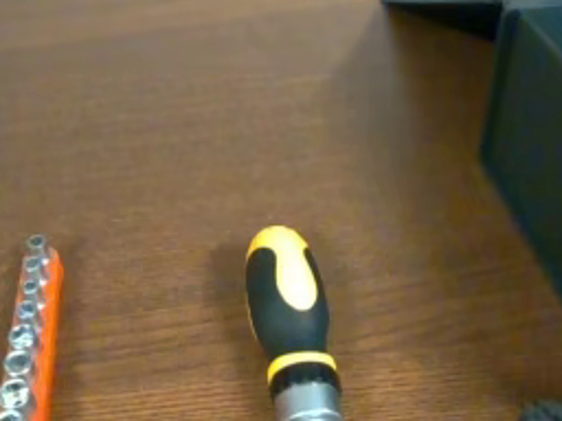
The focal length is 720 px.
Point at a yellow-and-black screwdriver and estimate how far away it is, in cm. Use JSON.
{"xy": [288, 301], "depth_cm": 26.1}
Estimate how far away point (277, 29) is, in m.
0.461
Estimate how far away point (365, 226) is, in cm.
32.2
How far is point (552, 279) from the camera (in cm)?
28.6
